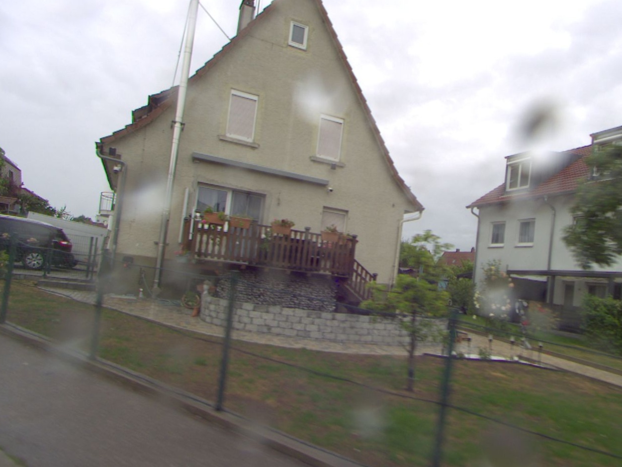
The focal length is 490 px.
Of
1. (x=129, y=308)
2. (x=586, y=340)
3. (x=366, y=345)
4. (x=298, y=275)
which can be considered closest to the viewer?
(x=366, y=345)

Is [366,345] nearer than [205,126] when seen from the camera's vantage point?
Yes

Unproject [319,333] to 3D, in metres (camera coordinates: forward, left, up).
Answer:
(9.66, -0.18, -1.89)

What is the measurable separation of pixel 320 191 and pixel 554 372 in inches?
343

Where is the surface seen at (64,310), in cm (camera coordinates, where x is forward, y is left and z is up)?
(942, 441, -135)

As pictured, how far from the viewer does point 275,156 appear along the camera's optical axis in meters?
14.9

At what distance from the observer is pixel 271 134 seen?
1487cm

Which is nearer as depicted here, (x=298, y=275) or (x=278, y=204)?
(x=298, y=275)

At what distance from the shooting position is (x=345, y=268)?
13621 millimetres

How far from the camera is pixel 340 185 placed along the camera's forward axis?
15.5m

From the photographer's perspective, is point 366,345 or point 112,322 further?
point 366,345

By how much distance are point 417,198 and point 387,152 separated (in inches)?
73.4

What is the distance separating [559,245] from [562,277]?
3415mm

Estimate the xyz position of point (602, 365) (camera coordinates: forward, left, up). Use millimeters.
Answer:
(9980, -6385, -2775)

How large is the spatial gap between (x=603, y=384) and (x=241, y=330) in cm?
682

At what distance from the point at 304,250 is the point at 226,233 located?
10.1 feet

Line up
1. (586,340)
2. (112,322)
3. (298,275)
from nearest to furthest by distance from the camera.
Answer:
(112,322) < (298,275) < (586,340)

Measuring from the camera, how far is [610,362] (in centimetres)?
1101

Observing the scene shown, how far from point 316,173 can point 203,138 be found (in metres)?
3.39

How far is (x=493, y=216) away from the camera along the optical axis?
80.3ft

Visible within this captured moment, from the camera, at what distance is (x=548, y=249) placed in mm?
20598

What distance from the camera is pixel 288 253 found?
12100mm

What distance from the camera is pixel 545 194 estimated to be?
20.4 m
